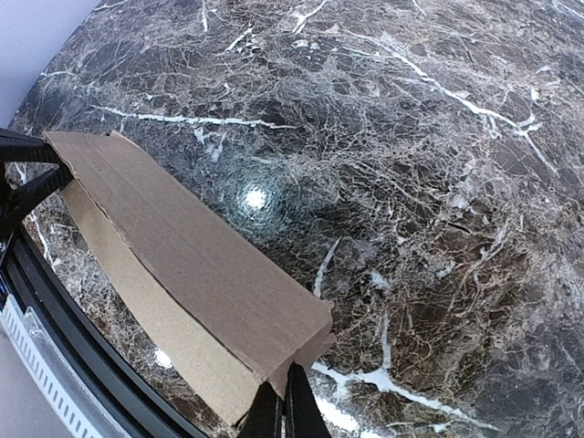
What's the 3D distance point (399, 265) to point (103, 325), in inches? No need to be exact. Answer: Looks like 10 in.
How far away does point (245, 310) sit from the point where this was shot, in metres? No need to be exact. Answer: 0.10 m.
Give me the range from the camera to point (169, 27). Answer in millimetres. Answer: Maybe 332 mm.
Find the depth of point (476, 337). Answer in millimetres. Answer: It's roughly 170 mm from the lens.
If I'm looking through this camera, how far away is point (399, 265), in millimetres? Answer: Estimated at 197 mm.
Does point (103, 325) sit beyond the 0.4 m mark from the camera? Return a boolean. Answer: false
